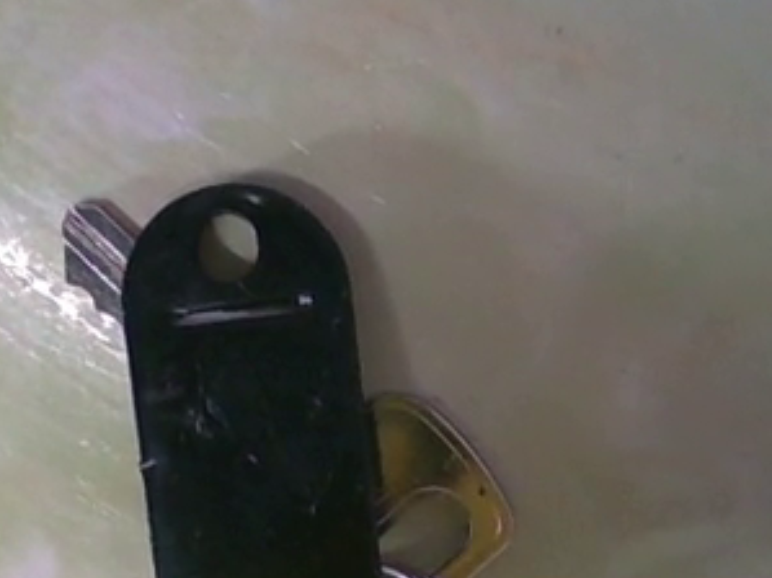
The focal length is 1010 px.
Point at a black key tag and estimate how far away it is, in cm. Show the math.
Pixel: (254, 427)
Opposite edges: (142, 453), (370, 424)
Size in the image = √((370 − 142)² + (453 − 424)²) = 230 px
Actual size ≈ 2.2 cm
Depth = focal length × actual size / size in the image = 1010 × 2.2 / 230 = 9.7 cm
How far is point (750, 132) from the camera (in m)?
0.081
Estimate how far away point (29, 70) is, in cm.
9.7
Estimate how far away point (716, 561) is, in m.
0.093
